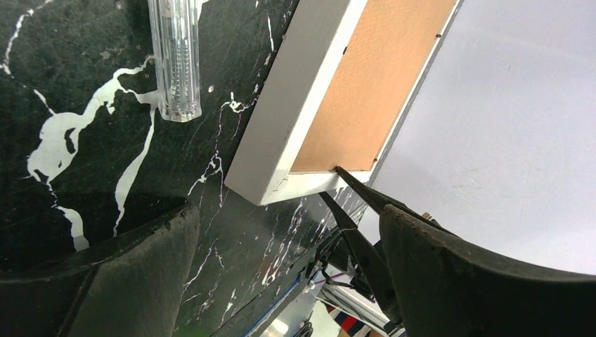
(1) Check the distance from my fingertips to the brown fibreboard backing. Measure in meters. Format: JSON
Solution: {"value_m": 0.215}
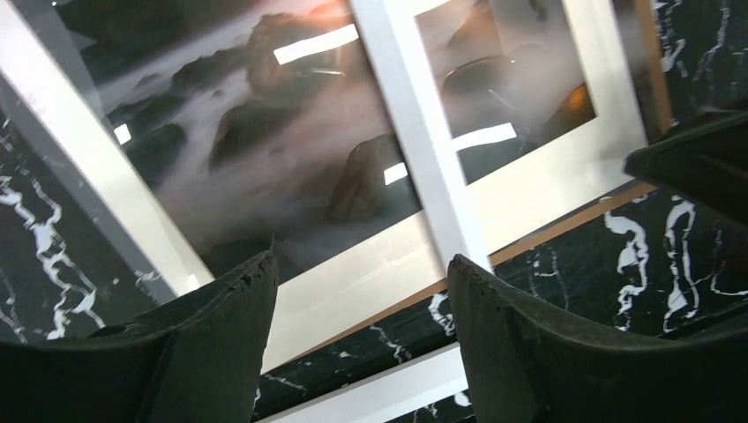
(2) Check the distance from my fingertips to the white frame bar @ (29, 70). Measure in meters. Format: JSON
Solution: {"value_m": 0.196}
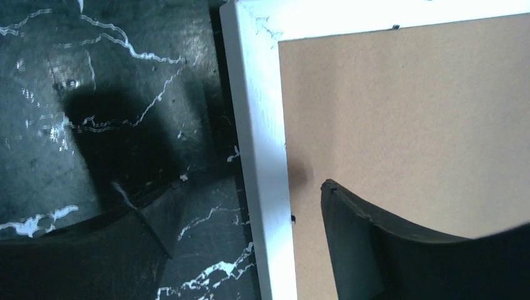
(3) Check the distance from my fingertips to the white frame bar. Measure in meters. Format: JSON
Solution: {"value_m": 0.081}
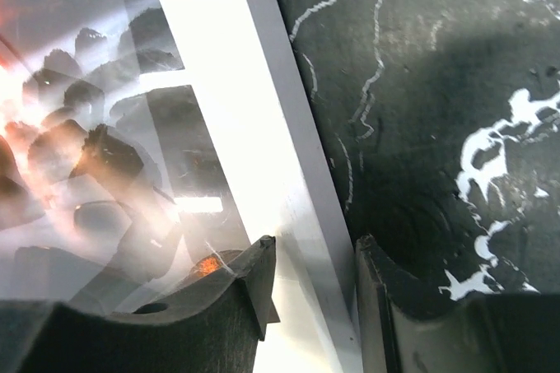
(4) Check the distance from my fingertips to the white frame bar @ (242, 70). Measure in meters. Format: JSON
Solution: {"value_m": 0.073}
